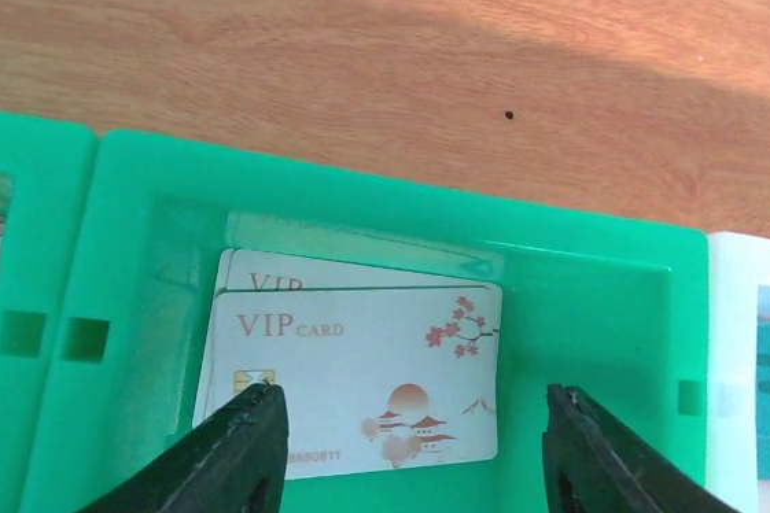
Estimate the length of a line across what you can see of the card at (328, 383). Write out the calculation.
True span ~ 8.7 cm
Opposite edges: (208, 386), (494, 380)
Apparent span = sqrt((494 - 208)**2 + (386 - 380)**2) = 286 px
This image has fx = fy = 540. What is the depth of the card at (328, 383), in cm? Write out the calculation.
Depth = focal length * true span / apparent span = 540 * 8.7 / 286 = 16.4 cm
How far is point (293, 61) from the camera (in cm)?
18.0
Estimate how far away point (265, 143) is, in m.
0.174
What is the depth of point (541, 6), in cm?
20.5
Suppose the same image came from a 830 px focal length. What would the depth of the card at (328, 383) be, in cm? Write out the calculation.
Depth = focal length * true span / apparent span = 830 * 8.7 / 286 = 25.2 cm
